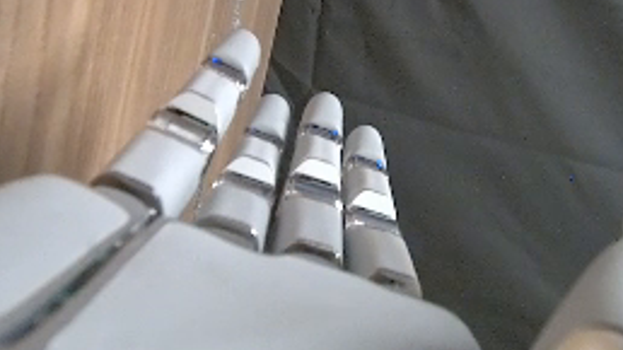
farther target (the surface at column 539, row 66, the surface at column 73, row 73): The surface at column 539, row 66.
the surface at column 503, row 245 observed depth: 73cm.
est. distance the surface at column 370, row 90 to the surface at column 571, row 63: 28cm.
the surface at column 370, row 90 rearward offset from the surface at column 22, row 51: 53cm.
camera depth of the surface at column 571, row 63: 68cm.
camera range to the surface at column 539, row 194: 72cm.
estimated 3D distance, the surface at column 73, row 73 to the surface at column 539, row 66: 63cm.
